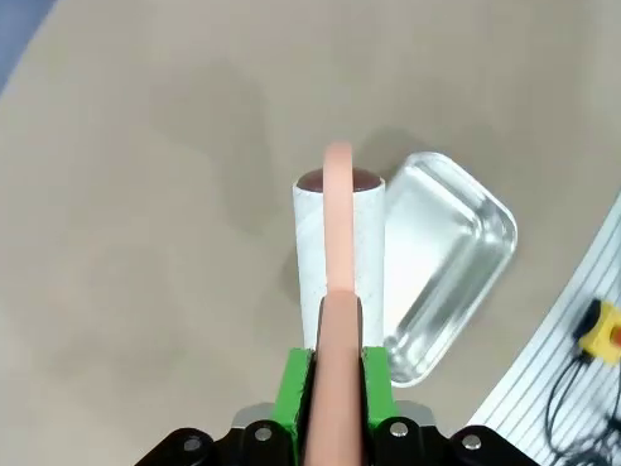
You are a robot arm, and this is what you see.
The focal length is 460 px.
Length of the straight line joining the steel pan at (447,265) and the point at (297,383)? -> I'd say 33.5 centimeters.
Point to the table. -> (154,196)
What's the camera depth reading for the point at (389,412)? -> About 11.1 centimeters.
